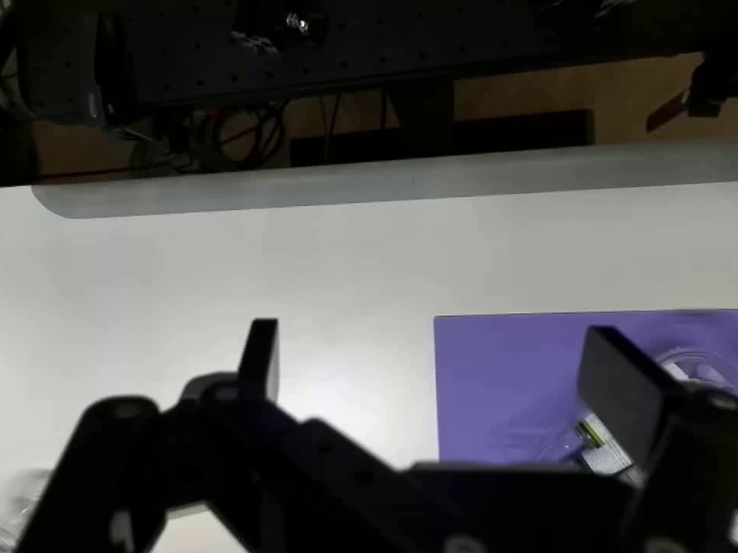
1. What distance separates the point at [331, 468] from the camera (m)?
0.087
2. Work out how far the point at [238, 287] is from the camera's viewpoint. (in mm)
495
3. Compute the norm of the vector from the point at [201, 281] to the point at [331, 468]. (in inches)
17.3
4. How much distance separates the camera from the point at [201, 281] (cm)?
50.0
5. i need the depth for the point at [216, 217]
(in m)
0.494
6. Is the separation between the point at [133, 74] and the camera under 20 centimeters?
no
